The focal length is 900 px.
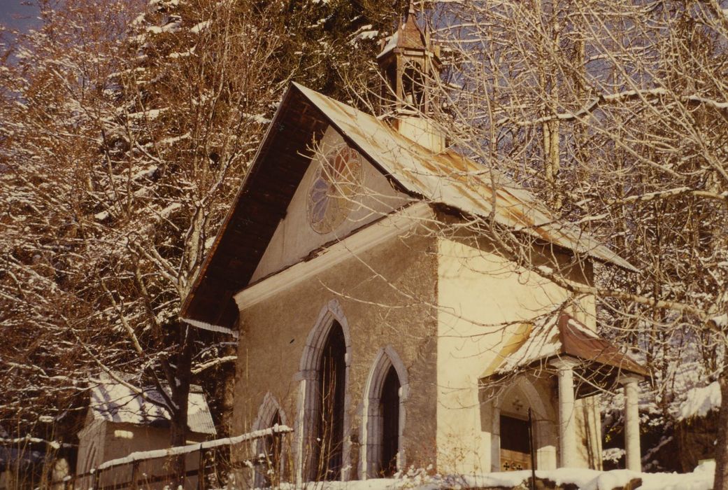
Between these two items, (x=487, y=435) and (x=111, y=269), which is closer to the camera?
(x=487, y=435)

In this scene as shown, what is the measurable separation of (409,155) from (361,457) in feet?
15.4

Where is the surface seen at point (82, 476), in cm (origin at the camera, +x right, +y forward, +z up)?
(-407, 1296, -334)

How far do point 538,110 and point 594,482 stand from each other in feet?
14.1

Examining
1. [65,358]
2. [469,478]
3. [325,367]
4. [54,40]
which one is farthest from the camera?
[54,40]

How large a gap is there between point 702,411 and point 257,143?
11.3 metres

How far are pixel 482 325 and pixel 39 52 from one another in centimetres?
1655

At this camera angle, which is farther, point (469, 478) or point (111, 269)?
point (111, 269)

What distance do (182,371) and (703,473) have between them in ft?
31.5

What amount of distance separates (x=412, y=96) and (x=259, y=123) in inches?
179

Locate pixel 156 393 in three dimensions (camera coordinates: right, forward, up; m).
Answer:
(-4.81, 20.80, -3.44)

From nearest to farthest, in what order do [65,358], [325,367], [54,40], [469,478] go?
[469,478] < [325,367] < [65,358] < [54,40]

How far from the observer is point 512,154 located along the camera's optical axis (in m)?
12.1

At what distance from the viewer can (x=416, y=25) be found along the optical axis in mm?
17734

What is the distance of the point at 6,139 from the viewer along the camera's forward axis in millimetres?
20000

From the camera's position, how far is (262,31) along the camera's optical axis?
22.0 metres

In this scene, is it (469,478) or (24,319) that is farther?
(24,319)

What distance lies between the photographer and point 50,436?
2088 centimetres

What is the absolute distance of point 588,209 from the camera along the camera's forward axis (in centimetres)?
1095

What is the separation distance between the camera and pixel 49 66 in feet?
64.7

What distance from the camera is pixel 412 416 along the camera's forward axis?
39.7 ft

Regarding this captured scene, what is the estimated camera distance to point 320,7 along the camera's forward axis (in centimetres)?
2495

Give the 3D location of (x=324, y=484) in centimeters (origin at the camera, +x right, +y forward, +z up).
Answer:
(-45, 1041, -278)
